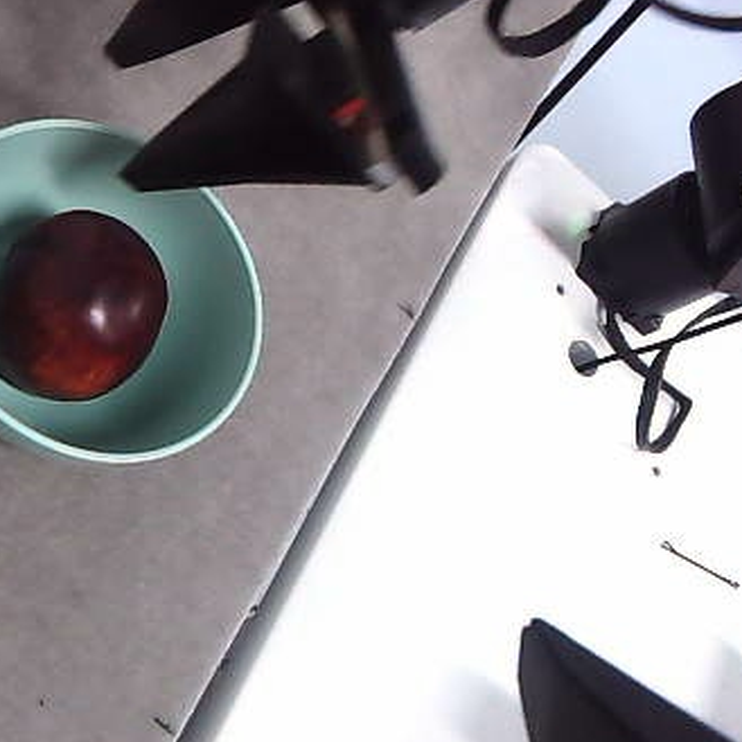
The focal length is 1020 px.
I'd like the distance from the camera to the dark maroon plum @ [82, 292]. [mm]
334 mm
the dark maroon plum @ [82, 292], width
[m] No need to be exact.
0.05 m
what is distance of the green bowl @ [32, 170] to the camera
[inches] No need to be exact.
14 in
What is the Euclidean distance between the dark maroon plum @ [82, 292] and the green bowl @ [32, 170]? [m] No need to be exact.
0.06 m
